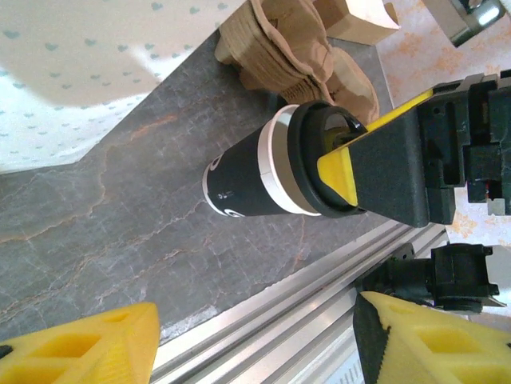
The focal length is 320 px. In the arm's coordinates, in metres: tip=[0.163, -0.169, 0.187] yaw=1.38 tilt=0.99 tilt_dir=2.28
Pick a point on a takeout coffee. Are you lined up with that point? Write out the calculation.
Takeout coffee: pixel (254, 178)
Where the gripper would land if it went straight down: (85, 291)
Gap right in the image ~ 0.084 m
Gap up in the image ~ 0.080 m
Image right, in the arm's axes = (cos(yaw), sin(yaw)) = (cos(1.38), sin(1.38)) = (0.190, 0.982)
Image up, in the arm's axes = (-sin(yaw), cos(yaw)) = (-0.982, 0.190)
Move = gap right * image right + gap up * image up = 0.084 * (0.190, 0.982) + 0.080 * (-0.982, 0.190) = (-0.063, 0.098) m
New position = tip + move = (0.163, -0.169) + (-0.063, 0.098) = (0.100, -0.071) m
Distance to move = sqrt((-0.063)**2 + 0.098**2) = 0.117 m
Lined up (within 0.02 m)? 0.117 >= 0.02, so no
